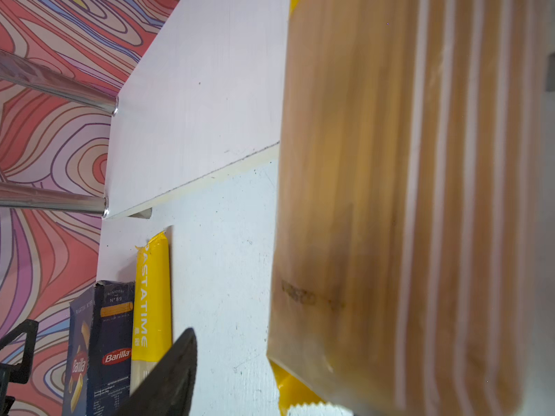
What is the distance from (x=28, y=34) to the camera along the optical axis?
485mm

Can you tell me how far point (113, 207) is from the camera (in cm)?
31.4

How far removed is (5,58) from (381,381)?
1.630ft

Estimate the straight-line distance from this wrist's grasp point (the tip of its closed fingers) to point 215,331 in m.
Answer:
0.177

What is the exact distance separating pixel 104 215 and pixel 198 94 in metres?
0.261

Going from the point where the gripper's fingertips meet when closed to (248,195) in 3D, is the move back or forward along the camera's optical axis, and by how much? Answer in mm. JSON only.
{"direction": "forward", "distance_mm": 141}

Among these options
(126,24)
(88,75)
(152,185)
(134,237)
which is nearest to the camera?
(152,185)

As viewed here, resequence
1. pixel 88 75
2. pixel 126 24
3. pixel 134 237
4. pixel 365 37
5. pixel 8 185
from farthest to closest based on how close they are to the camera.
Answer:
1. pixel 88 75
2. pixel 126 24
3. pixel 134 237
4. pixel 8 185
5. pixel 365 37

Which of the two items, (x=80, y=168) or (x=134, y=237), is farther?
(x=80, y=168)

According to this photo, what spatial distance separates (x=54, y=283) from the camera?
557 mm

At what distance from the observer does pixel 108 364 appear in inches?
12.18

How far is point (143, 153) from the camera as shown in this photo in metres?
0.265

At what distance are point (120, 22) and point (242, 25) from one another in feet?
1.573

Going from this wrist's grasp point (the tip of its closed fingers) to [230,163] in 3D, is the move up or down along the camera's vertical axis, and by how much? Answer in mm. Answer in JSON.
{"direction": "up", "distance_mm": 78}

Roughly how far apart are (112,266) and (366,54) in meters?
0.595

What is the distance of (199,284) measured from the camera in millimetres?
272

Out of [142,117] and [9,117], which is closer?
[142,117]

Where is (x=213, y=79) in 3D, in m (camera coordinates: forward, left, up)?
(0.182, 0.051, 0.095)

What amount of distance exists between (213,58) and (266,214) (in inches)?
5.07

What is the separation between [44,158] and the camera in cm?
56.8

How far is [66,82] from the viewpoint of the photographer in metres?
0.330

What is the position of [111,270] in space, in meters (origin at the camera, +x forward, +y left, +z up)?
(0.494, 0.365, -0.129)

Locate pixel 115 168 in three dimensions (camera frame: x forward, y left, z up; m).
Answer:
(0.333, 0.240, 0.054)

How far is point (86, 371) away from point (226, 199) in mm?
297

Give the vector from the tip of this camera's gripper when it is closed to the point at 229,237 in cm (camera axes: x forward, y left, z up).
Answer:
(15.3, 4.7, 2.1)

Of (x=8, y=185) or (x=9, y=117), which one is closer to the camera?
(x=8, y=185)

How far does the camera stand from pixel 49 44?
0.507 m
